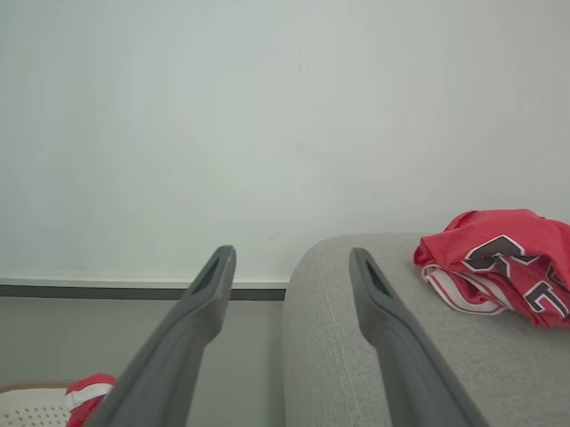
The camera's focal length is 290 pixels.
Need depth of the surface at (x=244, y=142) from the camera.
I'd say 64.9 centimetres.
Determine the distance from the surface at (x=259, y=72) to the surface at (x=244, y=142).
It's about 14.2 centimetres.
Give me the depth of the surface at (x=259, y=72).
Close to 59.6 centimetres.
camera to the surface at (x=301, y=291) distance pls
I'd say 42.3 centimetres.
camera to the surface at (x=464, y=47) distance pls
I'd estimate 58.4 centimetres.
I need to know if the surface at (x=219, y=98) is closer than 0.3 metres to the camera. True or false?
false
